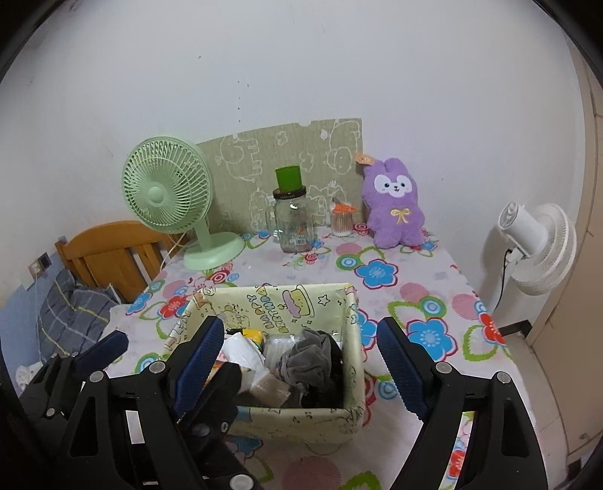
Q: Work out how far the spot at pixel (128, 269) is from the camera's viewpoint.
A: 75.9 centimeters
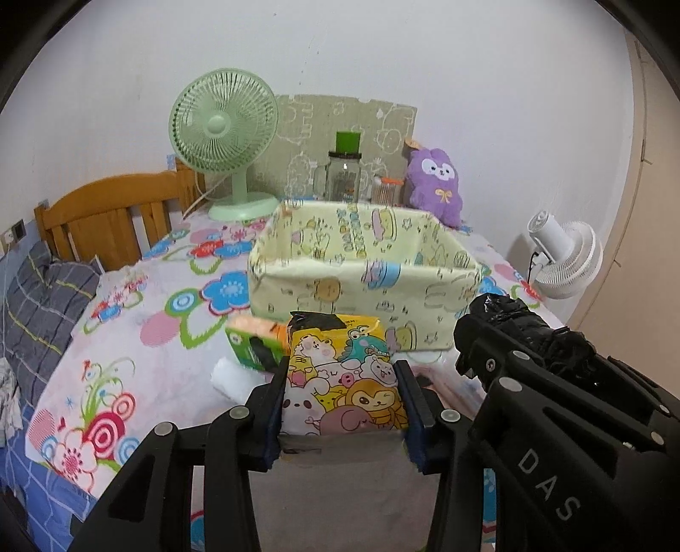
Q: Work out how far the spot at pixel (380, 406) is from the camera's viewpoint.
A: 9.0 centimeters
